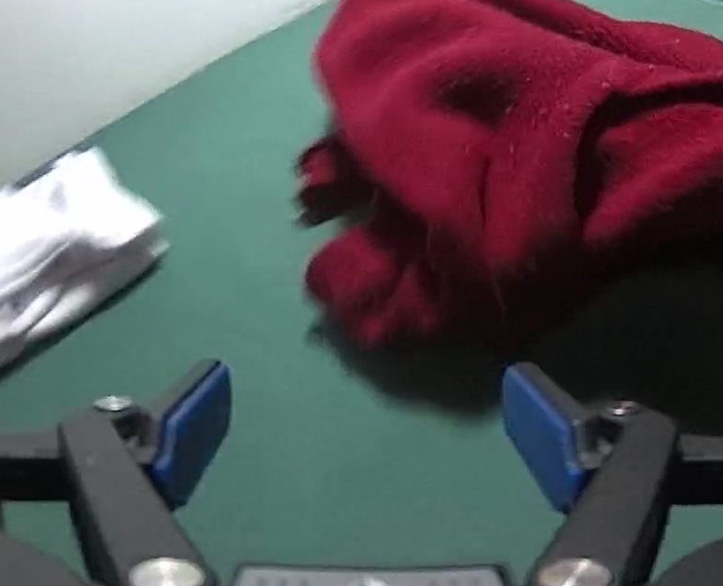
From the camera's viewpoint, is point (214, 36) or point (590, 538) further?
point (214, 36)

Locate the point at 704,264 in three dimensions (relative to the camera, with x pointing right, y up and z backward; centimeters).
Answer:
(14.4, 0.9, -26.9)

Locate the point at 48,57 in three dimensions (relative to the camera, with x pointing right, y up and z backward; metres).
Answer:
(-0.285, 0.206, -0.561)

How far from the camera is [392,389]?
279 mm

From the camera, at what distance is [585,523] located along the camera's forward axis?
0.071m

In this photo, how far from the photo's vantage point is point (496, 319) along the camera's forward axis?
10.15 inches

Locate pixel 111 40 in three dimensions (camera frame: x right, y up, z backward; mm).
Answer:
(-233, 228, -585)

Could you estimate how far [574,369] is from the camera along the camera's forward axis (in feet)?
0.852

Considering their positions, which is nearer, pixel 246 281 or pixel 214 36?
pixel 246 281

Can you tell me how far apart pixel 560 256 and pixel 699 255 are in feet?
0.303

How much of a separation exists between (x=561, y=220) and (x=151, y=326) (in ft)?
0.729

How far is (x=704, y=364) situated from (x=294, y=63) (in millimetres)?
395

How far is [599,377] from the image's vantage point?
25.2 cm

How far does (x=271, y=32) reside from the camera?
0.584m

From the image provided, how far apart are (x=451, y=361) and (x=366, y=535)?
0.265 ft

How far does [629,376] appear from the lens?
0.813ft

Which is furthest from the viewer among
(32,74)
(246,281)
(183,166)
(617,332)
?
(32,74)

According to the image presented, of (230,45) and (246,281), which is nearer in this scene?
(246,281)

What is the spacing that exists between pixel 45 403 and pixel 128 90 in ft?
1.254

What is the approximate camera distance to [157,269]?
38.5cm

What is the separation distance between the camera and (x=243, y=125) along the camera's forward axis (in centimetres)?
47.5

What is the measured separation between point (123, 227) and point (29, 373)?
0.099 meters

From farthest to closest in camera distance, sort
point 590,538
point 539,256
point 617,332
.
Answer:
point 617,332
point 539,256
point 590,538
